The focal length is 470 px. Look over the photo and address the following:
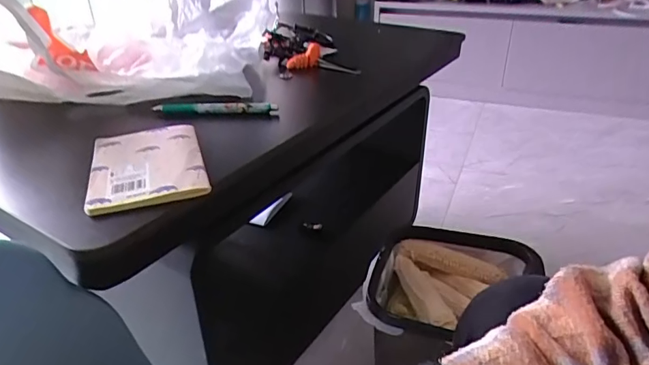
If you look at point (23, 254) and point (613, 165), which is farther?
point (613, 165)

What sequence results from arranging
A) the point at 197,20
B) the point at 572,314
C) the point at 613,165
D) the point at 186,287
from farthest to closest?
the point at 613,165
the point at 197,20
the point at 186,287
the point at 572,314

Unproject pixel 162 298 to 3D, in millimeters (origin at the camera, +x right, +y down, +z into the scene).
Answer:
(-173, 124, 503)

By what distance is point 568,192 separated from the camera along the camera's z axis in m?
1.254

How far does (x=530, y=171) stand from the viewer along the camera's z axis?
1.352 m

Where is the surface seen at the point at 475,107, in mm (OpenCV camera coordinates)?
(549, -274, 1706)

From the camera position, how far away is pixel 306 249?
0.744 metres

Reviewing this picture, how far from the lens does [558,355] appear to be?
0.847 feet

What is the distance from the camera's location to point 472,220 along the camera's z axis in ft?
3.805

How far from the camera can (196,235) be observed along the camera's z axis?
18.40 inches

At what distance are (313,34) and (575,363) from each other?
703 mm

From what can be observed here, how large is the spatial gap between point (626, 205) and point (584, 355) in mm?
1147

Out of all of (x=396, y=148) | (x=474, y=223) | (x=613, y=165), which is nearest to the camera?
(x=396, y=148)

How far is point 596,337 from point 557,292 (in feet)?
0.134

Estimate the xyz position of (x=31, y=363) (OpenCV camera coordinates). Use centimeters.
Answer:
(-20.7, 12.8, 33.3)

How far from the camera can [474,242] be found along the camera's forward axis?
68.3 cm

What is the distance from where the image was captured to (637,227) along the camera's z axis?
1.214m

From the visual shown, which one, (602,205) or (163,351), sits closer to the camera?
(163,351)

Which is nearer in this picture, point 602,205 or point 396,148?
point 396,148

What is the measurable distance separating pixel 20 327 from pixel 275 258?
0.423 meters

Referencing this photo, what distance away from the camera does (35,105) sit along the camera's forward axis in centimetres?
56.8

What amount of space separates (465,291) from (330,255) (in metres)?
0.226

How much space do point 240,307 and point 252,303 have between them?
0.018 meters
